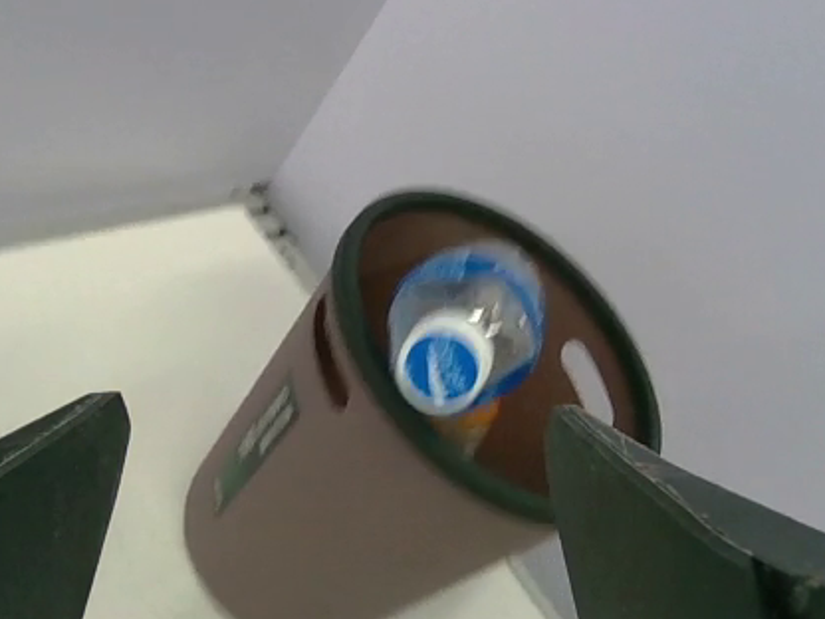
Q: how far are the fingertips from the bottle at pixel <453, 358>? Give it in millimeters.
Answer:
116 mm.
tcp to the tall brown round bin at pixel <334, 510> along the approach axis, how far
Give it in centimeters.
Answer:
8.8 cm.
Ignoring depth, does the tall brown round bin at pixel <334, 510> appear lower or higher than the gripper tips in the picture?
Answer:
Lower.
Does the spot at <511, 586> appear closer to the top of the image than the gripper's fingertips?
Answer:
No.
